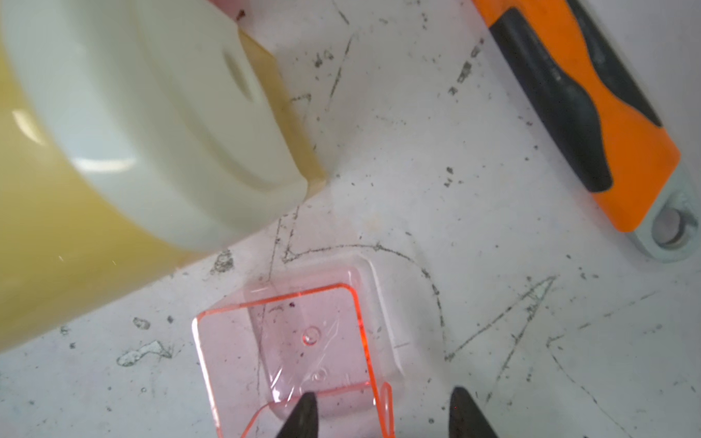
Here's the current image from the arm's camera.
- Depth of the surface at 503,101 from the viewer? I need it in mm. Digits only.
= 116
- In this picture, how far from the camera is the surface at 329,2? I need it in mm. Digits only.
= 117
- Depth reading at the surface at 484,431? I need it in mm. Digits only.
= 76
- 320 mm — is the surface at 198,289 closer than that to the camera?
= yes
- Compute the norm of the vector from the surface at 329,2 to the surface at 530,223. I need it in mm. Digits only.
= 101
